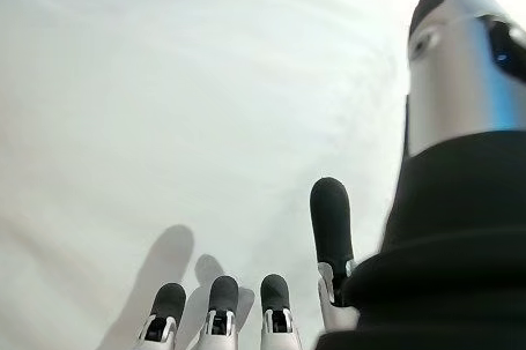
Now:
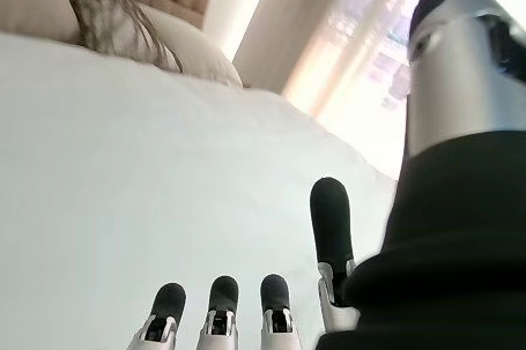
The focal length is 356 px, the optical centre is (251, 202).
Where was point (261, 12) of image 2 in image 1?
out of view
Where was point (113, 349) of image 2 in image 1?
[133, 46]
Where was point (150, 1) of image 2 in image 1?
out of view
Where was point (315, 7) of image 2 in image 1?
out of view
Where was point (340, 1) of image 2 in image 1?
out of view
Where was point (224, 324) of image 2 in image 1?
on the gripper
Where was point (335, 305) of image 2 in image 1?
on the gripper
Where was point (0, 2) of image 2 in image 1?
out of view
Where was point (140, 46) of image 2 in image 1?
out of view
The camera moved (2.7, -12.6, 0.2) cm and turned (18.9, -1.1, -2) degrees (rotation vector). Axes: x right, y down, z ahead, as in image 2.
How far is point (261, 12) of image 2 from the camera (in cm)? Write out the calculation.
Same point in image 1: out of view, so can't triangulate
Estimated depth: about 289.4 cm
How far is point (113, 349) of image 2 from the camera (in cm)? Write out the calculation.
Same point in image 1: (133, 46)
Lens distortion: small
With the camera's turn undone = (133, 46) rotated by (-18.9, 1.1, 2) degrees = (153, 169)
Parallax in y = 169 - 349 = -180 px
Pixels from centre = 169 - 202 = -33 px
Depth = (focal length * move down - pixels from centre * move ahead) / parallax = (356 * (-12.6) - (-33) * 0.2) / (-180) = (-4485.6 - (-6.6)) / (-180) = -4479 / (-180) = 24.9 cm
